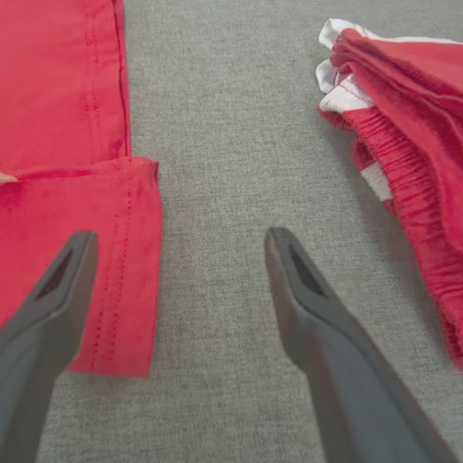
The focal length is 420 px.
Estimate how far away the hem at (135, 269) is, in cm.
16.0
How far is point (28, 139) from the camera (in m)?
0.190
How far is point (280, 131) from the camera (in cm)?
19.8
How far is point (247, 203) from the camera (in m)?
0.176
